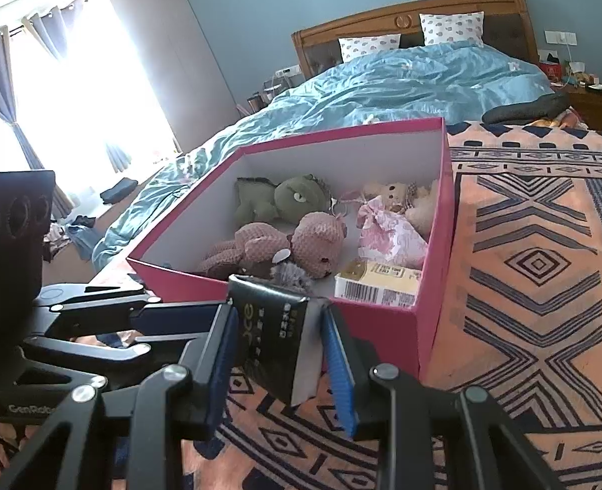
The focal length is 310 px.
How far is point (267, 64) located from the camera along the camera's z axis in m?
2.247

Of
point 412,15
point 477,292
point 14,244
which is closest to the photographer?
point 14,244

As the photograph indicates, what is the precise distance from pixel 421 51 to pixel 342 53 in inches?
23.89

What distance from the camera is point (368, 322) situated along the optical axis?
0.518 ft

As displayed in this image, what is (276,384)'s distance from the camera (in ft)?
0.391

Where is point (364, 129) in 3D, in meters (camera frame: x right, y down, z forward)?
(0.073, -0.130, 0.330)

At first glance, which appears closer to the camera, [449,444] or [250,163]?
[449,444]

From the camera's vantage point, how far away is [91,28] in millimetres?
1561

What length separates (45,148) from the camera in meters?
1.598

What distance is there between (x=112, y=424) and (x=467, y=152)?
0.498m

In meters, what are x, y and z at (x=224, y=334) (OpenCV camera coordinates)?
(-0.025, 0.030, 0.097)

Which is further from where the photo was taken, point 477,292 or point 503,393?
point 477,292

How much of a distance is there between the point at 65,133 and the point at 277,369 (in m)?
2.511

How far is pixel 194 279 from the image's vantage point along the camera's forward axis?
225 mm

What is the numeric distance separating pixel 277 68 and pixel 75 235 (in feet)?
6.573

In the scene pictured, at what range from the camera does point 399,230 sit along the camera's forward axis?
276 millimetres

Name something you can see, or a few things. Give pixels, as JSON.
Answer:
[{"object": "orange patterned blanket", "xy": [540, 324]}]

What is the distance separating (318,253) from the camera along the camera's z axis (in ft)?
0.977
